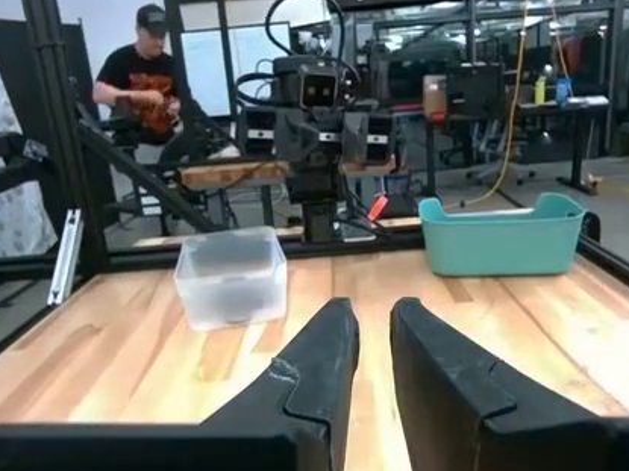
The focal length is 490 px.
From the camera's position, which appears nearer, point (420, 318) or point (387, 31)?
point (420, 318)

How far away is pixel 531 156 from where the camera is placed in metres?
4.483

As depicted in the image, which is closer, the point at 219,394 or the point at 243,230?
the point at 219,394

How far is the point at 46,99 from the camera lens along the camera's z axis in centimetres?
70.9

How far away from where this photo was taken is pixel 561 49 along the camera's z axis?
391.5 cm

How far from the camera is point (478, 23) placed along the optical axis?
3756 millimetres

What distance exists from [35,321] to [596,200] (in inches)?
160.52

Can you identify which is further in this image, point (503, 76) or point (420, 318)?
point (503, 76)

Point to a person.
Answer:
(144, 93)

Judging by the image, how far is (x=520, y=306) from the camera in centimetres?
54.2

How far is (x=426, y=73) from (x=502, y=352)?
3689mm

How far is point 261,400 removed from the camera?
63 mm

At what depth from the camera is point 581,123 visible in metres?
3.996

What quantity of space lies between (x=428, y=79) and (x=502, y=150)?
1225 mm

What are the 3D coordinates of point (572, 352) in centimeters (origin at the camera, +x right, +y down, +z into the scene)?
(23.8, 10.8, 44.4)

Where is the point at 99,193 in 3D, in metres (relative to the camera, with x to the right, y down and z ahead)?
(-0.331, -0.065, 0.773)

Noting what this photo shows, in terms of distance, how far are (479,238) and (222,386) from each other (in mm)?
354

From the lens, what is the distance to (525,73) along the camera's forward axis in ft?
12.427
